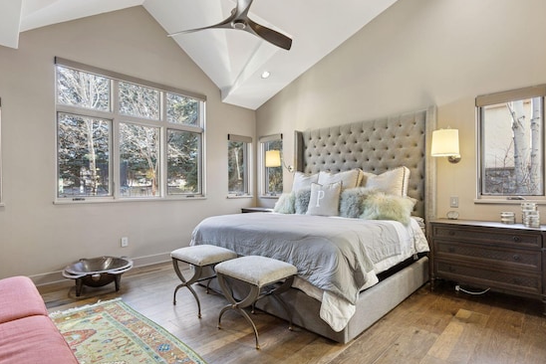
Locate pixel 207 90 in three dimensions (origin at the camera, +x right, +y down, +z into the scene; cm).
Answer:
(-108, -152, 499)

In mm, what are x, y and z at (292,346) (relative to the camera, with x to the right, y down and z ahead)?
(137, 1170, 2111)

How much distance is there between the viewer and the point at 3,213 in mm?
3104

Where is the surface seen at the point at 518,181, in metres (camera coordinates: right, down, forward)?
(2.56, 0.00, 3.20)

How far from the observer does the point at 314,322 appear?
2244 mm

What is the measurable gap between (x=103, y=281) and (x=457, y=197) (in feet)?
13.3

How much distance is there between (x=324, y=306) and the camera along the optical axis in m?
2.09

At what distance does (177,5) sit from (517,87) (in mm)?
4085

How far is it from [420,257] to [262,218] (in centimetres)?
186

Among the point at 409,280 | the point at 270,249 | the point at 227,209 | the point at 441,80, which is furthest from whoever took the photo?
the point at 227,209

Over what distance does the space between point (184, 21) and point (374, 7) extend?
2560mm

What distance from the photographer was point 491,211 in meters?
3.26

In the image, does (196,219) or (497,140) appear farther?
(196,219)

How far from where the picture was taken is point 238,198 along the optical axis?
18.1ft

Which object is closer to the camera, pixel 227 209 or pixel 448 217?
pixel 448 217

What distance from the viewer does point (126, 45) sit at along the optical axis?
407 cm

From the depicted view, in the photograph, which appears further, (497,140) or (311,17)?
(311,17)

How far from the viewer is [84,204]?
12.1ft

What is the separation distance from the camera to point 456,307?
2801 millimetres

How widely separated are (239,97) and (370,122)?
2263 mm

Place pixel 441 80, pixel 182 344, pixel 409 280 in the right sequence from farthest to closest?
pixel 441 80 > pixel 409 280 > pixel 182 344

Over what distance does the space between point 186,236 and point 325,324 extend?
3.07 metres

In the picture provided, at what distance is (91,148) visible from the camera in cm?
384
